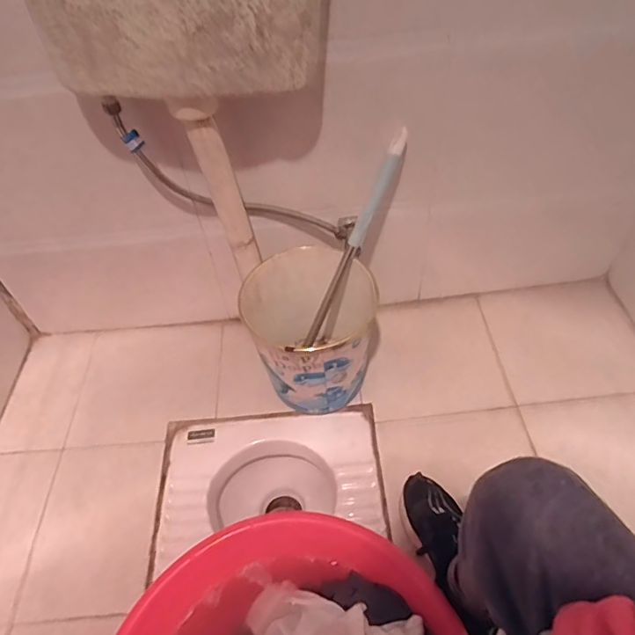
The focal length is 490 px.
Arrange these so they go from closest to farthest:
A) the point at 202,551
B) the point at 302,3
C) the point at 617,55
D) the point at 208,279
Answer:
the point at 302,3 < the point at 202,551 < the point at 617,55 < the point at 208,279

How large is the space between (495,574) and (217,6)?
2.226 ft

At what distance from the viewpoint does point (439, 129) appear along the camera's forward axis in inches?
34.25

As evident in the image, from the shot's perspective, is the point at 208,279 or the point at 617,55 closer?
the point at 617,55

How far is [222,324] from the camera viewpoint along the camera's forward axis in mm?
1204

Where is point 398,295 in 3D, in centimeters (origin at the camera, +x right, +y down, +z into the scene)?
(19.5, -5.2, 118.6)

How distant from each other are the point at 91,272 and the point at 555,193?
101.8cm

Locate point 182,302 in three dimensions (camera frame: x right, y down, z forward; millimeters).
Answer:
(-317, -36, 1159)

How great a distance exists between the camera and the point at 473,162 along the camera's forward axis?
97.1 cm

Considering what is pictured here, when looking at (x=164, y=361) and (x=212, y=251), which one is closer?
(x=212, y=251)

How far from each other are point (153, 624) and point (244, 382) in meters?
0.50

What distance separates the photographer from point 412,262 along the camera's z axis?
1132 millimetres

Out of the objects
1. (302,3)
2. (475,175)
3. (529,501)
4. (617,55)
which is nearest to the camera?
(529,501)

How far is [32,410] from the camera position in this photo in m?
1.09

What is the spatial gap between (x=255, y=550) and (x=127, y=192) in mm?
681

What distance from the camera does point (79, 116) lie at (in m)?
0.82

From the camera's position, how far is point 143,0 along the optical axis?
59.0cm

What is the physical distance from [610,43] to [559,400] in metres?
0.66

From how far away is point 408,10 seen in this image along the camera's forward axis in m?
0.74

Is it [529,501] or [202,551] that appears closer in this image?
[529,501]

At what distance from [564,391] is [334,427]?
0.49 meters

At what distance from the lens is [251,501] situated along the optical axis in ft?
3.55

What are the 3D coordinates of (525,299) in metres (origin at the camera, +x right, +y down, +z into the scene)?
(0.504, -0.044, 1.197)
